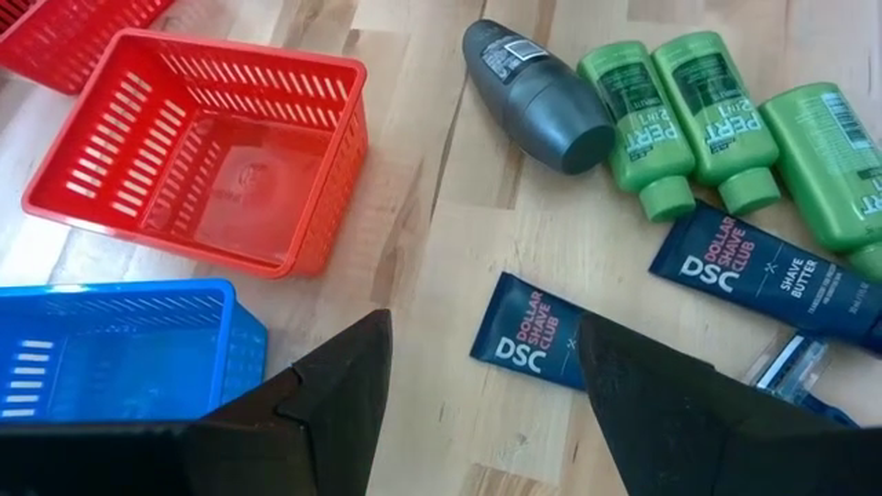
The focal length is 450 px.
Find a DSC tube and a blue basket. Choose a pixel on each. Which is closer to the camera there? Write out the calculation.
DSC tube: at (531, 338), depth ≈ 21.0 cm
Blue basket: at (126, 346), depth ≈ 24.6 cm
Compare the depths: 21.0 < 24.6
Closer: DSC tube
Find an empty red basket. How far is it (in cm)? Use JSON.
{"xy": [208, 143], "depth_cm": 28.1}
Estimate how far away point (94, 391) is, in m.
0.240
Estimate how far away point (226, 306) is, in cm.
18.5
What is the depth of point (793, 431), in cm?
5.4
